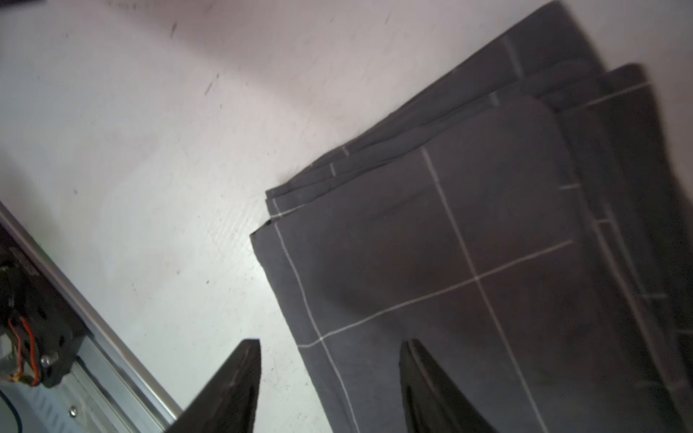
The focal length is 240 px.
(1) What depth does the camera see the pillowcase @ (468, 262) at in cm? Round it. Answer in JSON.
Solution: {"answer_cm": 13}
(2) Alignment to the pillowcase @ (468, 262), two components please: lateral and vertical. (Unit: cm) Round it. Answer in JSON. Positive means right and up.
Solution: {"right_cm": 7, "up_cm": 1}
